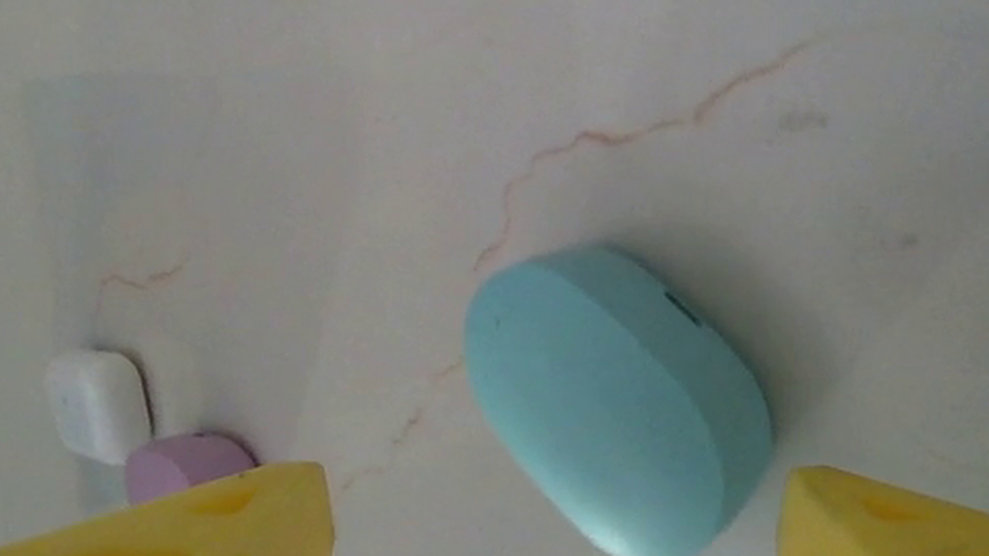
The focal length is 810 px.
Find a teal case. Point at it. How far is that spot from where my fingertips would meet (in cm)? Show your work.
Where the fingertips would meet: at (555, 502), depth ≈ 9.4 cm
Teal case: at (618, 399), depth ≈ 13.1 cm
Ahead = object depth - fingertip depth = 13.1 - 9.4 = 3.7 cm
Right of the fingertips ≈ 1.1 cm
Down from the fingertips ≈ -0.3 cm
Distance = sqrt(ahead^2 + right^2 + down^2) = sqrt(3.7^2 + 1.1^2 + (-0.3)^2) = 3.9 cm
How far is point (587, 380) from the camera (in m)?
0.135
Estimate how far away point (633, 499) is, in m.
0.133
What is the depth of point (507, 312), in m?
0.145
